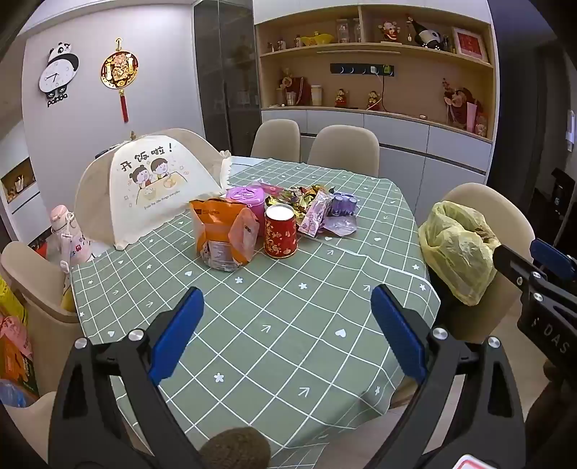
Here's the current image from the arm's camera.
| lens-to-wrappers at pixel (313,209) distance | 18 inches |
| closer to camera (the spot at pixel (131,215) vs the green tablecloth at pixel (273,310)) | The green tablecloth at pixel (273,310) |
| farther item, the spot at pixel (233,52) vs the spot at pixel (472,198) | The spot at pixel (233,52) |
